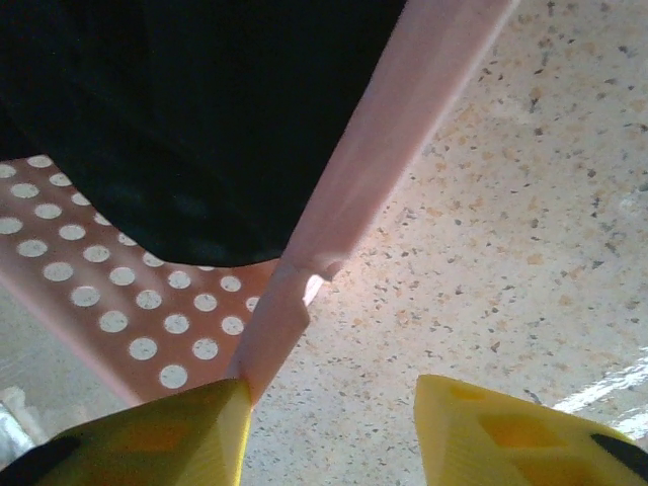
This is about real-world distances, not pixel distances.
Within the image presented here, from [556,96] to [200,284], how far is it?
0.14 metres

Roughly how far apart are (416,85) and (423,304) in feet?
0.37

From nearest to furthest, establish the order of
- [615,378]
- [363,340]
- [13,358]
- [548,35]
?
[548,35] < [615,378] < [363,340] < [13,358]

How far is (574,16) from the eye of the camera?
0.10 metres

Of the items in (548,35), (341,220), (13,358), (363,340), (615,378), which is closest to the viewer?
(341,220)

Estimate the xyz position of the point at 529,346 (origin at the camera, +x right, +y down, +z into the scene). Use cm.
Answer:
(7.3, 3.6, 14.2)

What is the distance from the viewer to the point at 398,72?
55 millimetres

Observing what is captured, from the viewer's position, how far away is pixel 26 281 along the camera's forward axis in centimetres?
13.8

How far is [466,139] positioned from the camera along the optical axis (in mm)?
125

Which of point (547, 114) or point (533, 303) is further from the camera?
point (533, 303)

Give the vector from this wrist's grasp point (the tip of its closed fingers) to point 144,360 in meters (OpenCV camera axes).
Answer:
(-0.062, 0.003, 0.038)

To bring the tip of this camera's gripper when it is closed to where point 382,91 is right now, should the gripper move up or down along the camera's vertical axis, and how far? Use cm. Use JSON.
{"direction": "up", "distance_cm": 5.7}

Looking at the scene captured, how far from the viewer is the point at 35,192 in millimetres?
170

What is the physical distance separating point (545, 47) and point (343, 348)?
0.14 metres

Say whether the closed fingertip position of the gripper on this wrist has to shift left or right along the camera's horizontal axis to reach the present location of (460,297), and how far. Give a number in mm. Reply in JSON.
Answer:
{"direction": "right", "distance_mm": 49}

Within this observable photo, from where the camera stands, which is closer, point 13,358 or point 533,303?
point 533,303

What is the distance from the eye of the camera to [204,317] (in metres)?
0.15

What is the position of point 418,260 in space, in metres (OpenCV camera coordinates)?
(0.035, 0.005, 0.150)

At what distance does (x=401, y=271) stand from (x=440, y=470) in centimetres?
8.8

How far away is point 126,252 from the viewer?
155 millimetres

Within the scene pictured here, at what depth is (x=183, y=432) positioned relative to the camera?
0.219ft

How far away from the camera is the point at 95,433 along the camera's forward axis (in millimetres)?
65

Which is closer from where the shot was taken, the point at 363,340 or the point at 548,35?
the point at 548,35

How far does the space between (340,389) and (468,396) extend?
128mm

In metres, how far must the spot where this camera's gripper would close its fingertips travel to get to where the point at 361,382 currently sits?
0.10

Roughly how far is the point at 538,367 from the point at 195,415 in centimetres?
12.5

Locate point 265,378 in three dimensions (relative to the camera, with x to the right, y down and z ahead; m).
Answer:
(-0.014, 0.031, 0.092)
